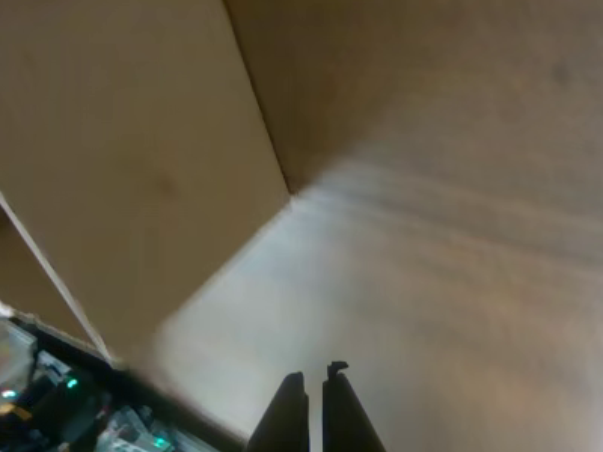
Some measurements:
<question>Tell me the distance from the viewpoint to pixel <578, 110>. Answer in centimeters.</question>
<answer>13</answer>
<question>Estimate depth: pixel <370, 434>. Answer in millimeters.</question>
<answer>70</answer>
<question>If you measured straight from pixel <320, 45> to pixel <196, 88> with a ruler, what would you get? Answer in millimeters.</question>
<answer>47</answer>
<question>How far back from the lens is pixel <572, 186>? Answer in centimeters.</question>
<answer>15</answer>
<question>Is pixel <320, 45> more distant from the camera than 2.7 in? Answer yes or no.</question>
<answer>Yes.</answer>
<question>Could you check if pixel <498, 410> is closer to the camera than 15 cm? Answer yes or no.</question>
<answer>No.</answer>
